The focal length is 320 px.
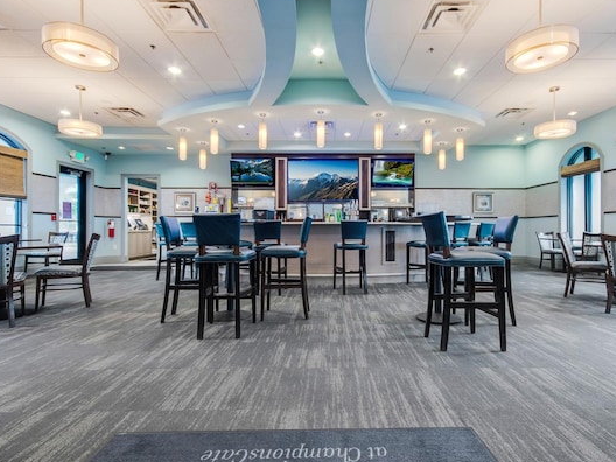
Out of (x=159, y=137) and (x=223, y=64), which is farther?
(x=159, y=137)

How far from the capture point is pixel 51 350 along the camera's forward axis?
2731 mm

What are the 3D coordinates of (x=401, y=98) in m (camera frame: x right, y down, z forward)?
(1.77, -2.47, 5.99)

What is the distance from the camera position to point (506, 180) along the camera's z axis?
965 centimetres

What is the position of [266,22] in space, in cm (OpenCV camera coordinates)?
(-46, -237, 371)

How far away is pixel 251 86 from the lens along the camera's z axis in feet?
19.4

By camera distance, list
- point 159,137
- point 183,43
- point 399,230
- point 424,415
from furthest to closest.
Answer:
point 159,137, point 399,230, point 183,43, point 424,415

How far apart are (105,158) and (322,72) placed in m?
7.78

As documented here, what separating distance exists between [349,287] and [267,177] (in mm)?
5528

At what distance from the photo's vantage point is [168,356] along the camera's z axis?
2.54 m

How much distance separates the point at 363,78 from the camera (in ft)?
16.2

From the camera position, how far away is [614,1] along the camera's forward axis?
348cm

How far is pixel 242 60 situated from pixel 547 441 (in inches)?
213

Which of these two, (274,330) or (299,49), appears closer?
(274,330)

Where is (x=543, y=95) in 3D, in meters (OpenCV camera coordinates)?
(4.48, -2.59, 5.97)

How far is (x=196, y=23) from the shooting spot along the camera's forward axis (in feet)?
13.3

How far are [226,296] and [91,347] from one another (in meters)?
1.15

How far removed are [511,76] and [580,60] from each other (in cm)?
90

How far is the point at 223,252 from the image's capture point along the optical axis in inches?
125

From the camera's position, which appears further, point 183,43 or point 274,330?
point 183,43

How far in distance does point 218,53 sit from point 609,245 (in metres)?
5.68

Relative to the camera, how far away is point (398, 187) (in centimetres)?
976

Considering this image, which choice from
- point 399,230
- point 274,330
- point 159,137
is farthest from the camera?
point 159,137
